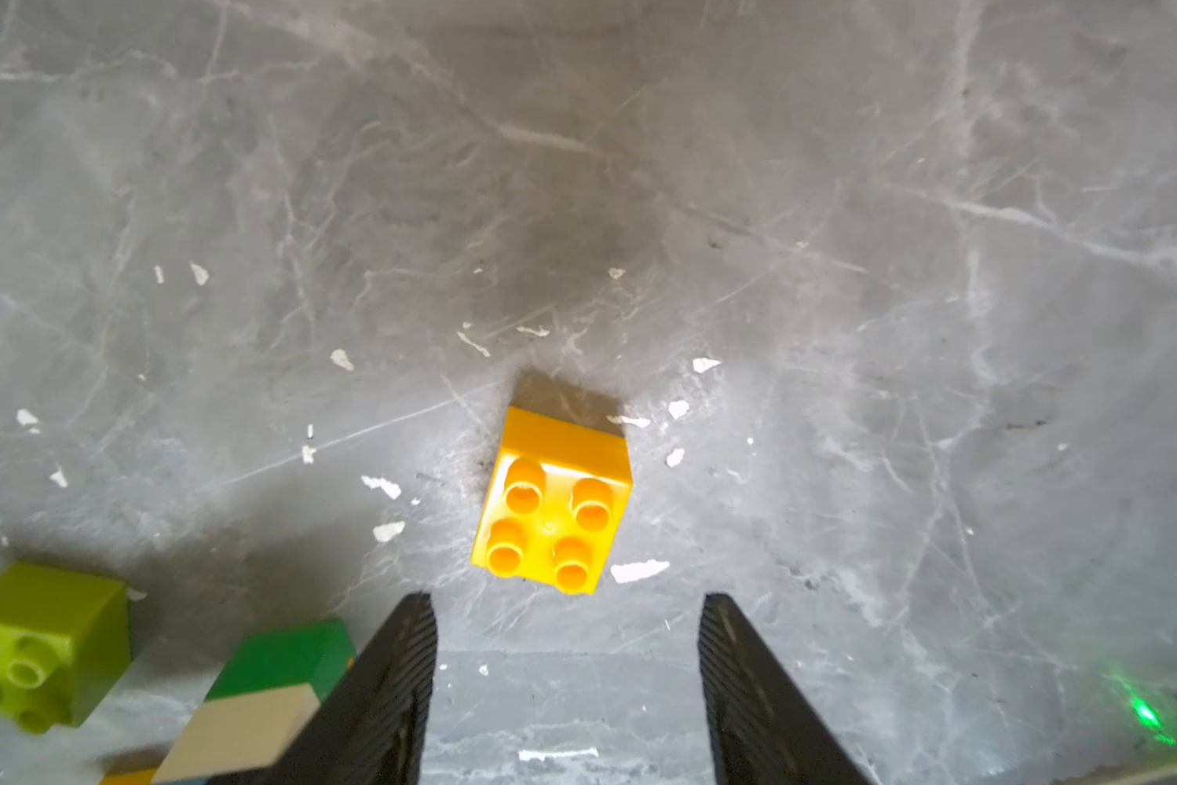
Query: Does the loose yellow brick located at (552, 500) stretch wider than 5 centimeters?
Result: Nope
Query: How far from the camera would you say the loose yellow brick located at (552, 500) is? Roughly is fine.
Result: I'd estimate 12 centimeters.
